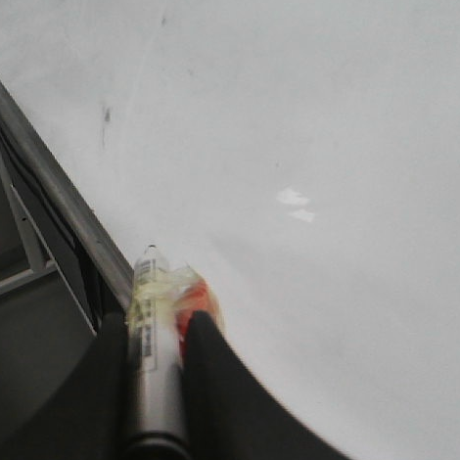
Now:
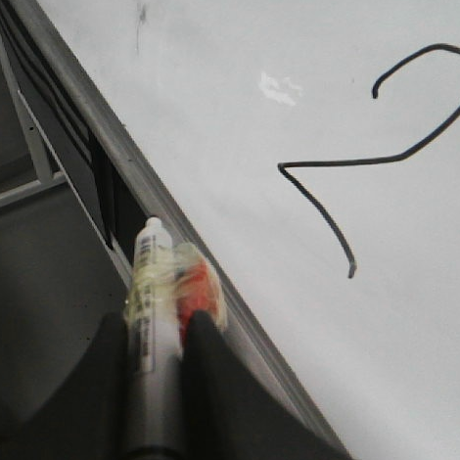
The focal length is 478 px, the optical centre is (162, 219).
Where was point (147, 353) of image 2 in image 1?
moved
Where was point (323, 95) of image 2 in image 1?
[255, 177]
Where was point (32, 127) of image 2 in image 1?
[25, 218]
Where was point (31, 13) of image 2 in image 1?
[14, 117]
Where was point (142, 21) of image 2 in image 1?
[106, 121]
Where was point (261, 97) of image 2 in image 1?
[206, 181]
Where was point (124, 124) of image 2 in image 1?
[92, 210]
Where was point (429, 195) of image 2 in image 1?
[346, 259]
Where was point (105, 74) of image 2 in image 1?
[76, 167]
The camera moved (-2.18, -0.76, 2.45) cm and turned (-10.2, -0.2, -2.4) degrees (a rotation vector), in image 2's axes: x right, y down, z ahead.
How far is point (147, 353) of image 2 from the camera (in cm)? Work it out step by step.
Same point in image 1: it moved, so can't triangulate
Estimated depth ≈ 11.0 cm
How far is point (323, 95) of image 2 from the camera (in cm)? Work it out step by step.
Same point in image 1: (255, 177)
Lens distortion: small
Without the rotation = (255, 177) rotated by (10.2, 0.2, 2.4) degrees = (263, 93)
Parallax in x = 263 - 323 = -60 px
Pixels from centre = 263 - 162 = 101 px
Depth = (focal length · move right - pixels from centre · move ahead) / parallax = (478 · (-2.18) - 101 · 2.45) / (-60) = (-1042.04 - 247.45) / (-60) = -1289.49 / (-60) = 21.5 cm
